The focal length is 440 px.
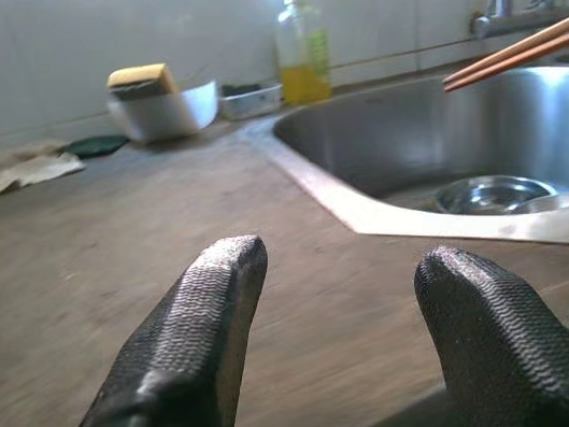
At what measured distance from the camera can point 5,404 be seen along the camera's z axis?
0.539 feet

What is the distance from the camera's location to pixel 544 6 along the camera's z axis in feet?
2.036

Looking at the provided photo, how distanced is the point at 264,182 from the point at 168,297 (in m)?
0.274

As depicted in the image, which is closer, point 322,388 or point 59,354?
point 322,388

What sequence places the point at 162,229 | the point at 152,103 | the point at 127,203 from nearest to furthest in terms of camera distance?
the point at 162,229 < the point at 127,203 < the point at 152,103

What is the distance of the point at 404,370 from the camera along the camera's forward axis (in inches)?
5.49

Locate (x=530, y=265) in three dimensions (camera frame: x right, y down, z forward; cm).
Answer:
(10.3, 2.2, 17.6)

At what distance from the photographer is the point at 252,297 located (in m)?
0.090

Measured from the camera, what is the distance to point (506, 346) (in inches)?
2.49

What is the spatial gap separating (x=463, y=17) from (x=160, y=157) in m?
0.560

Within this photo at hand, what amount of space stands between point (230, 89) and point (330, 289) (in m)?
0.486

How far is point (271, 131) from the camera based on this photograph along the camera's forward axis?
1.643 ft

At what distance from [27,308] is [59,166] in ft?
1.039

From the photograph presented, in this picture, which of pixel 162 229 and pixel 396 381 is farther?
pixel 162 229

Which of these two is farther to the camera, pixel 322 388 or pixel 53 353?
pixel 53 353

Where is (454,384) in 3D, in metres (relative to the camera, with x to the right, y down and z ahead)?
(0.032, 0.033, 0.081)

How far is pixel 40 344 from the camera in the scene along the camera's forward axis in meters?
0.195

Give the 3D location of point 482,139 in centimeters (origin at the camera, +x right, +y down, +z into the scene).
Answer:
(30.9, -11.6, 66.3)

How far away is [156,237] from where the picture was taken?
280 mm

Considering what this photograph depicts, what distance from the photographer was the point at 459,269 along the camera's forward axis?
0.276 ft

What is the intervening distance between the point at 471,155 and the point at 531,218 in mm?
510

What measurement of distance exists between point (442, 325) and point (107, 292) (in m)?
0.186

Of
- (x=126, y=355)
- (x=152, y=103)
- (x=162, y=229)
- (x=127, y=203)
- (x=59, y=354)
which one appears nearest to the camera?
(x=126, y=355)
